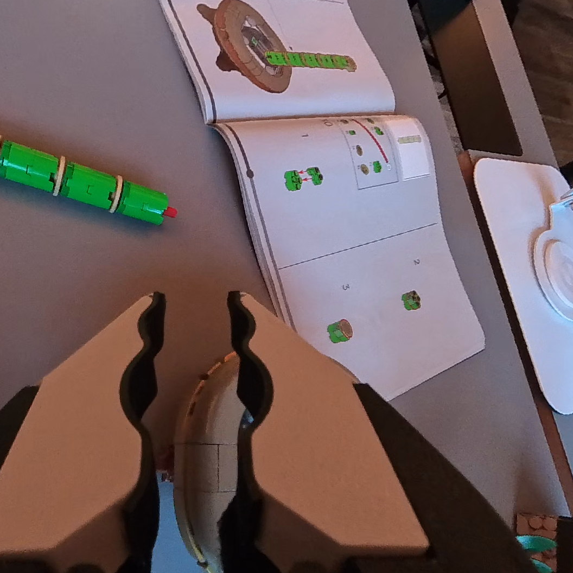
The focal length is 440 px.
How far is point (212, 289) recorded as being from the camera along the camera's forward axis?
0.231 m

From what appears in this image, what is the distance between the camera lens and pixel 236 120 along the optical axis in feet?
0.920

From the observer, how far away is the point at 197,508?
0.140m

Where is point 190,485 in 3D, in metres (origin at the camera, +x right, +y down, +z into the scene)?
(-0.035, 0.071, 0.144)

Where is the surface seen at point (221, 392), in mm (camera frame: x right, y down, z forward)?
(-25, 40, 156)

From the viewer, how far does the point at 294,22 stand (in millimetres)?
343

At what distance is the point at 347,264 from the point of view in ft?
0.968

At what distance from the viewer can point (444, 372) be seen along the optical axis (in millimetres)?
325

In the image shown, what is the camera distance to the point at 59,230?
190mm

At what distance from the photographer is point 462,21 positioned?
19.93 inches

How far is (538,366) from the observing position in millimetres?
390
